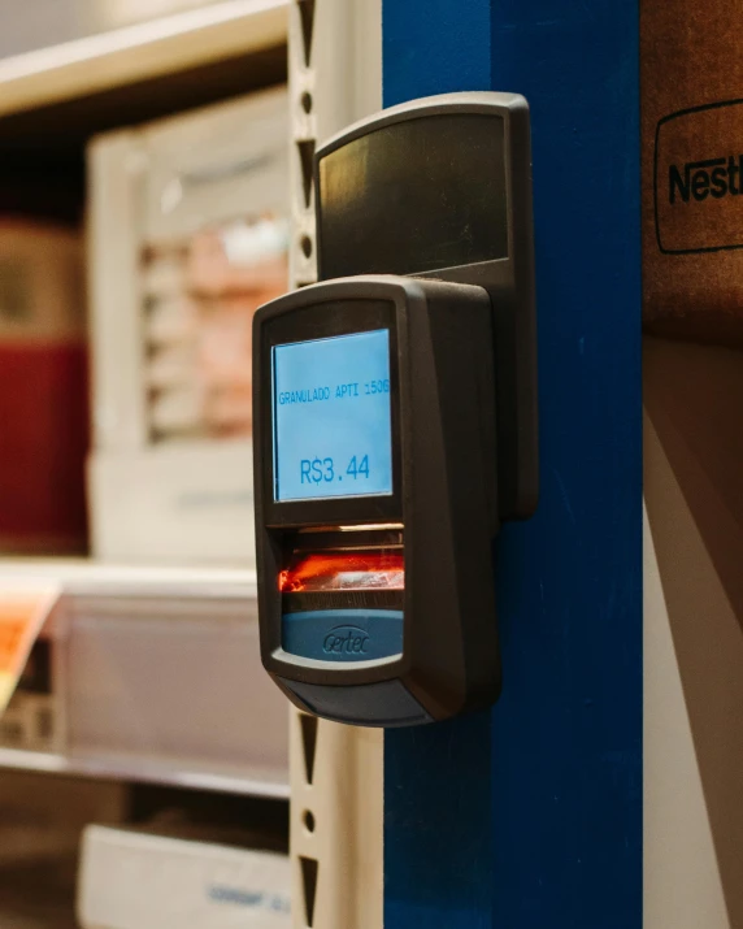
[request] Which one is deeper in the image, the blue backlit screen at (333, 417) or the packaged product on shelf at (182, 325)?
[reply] the packaged product on shelf
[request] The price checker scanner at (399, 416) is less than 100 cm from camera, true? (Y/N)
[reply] Y
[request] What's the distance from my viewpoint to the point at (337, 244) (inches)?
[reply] 31.3 in
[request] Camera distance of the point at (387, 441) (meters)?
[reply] 0.709 m
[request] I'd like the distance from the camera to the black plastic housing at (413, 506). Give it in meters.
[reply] 0.699 m
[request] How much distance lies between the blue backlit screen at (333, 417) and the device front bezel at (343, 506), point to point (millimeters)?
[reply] 38 mm
